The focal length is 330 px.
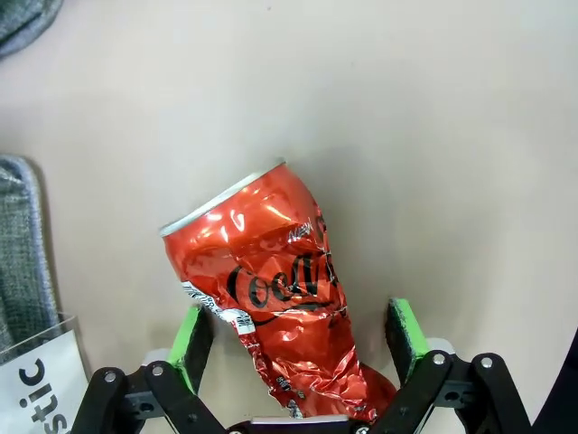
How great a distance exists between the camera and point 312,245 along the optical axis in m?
0.099

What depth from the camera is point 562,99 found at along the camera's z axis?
0.130 metres

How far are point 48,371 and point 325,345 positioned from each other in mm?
145

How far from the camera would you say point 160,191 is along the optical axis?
139 millimetres

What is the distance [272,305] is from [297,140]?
0.070 metres

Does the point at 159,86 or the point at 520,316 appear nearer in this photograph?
the point at 159,86

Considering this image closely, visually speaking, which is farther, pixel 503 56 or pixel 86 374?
pixel 86 374

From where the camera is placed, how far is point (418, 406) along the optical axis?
0.242 ft

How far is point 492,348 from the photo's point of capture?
155 mm

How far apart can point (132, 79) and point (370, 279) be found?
145 millimetres

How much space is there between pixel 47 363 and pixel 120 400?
0.088m

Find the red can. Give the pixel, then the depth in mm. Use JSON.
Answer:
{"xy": [272, 290], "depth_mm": 102}

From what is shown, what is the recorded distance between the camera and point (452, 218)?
0.142 m

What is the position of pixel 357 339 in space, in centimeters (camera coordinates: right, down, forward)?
(3.3, 5.8, 15.2)

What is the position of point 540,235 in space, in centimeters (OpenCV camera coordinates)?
(13.8, 0.7, 14.3)

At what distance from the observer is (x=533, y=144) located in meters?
0.135

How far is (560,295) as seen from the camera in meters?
0.150

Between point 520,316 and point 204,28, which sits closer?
point 204,28
